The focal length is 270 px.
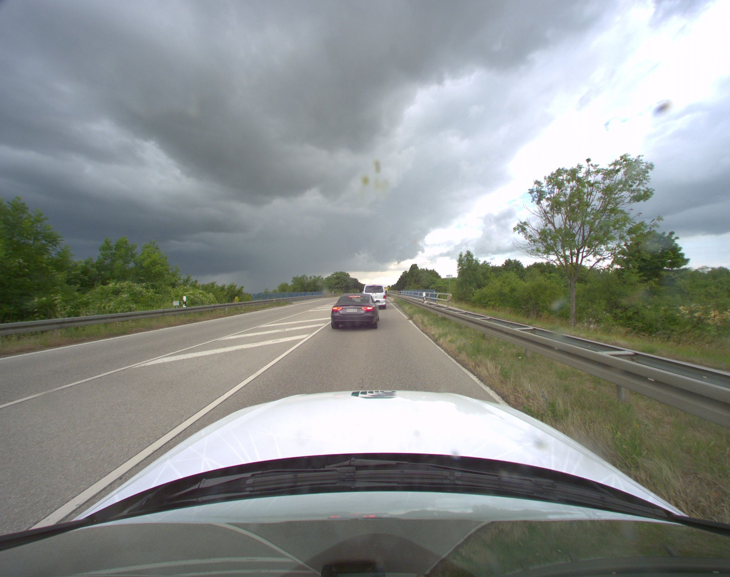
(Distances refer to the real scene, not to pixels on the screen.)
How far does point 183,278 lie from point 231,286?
5116 mm

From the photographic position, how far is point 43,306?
10.4 metres

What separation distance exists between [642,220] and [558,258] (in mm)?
3145

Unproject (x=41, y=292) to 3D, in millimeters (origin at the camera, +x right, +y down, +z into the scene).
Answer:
(-12855, 217, 10680)

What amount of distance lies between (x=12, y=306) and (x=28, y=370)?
733 cm

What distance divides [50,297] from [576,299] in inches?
793

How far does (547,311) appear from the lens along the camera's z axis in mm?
13109

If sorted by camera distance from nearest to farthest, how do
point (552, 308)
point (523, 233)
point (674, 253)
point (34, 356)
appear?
point (34, 356) → point (523, 233) → point (552, 308) → point (674, 253)

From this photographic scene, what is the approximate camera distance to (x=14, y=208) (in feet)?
32.7

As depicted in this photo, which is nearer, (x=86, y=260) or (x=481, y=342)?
(x=481, y=342)

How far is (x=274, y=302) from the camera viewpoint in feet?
85.2

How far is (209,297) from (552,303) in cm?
2116

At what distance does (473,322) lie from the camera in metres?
7.21

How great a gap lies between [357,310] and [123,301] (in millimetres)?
12130

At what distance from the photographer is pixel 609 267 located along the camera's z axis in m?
9.86

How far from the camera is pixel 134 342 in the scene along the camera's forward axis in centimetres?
840

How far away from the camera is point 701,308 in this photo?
7.58 metres

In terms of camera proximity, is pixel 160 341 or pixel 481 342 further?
pixel 160 341

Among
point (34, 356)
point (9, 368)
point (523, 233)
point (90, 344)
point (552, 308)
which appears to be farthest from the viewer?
point (552, 308)

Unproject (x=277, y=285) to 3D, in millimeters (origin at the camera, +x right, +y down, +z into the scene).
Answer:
(-19361, -360, 57358)

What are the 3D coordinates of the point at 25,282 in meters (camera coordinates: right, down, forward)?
(-12.47, -0.16, 9.88)

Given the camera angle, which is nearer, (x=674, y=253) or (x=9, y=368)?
(x=9, y=368)

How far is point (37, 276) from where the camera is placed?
10.7 meters
